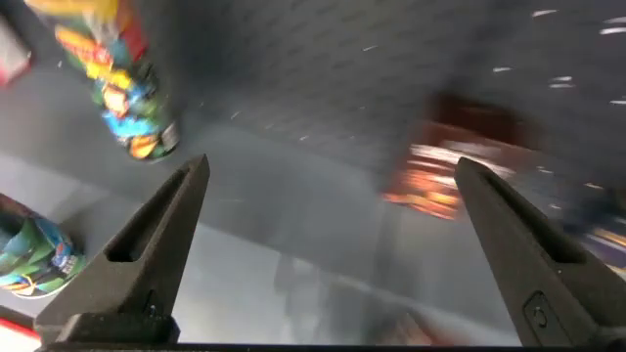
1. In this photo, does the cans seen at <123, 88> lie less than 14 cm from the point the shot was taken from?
no
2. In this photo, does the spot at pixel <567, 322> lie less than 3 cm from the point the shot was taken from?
no
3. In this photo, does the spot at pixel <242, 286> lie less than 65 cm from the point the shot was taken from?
yes
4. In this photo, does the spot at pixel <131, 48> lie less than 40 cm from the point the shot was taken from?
yes
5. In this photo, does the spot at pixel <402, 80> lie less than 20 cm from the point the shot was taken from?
no
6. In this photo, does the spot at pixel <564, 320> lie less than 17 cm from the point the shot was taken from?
yes
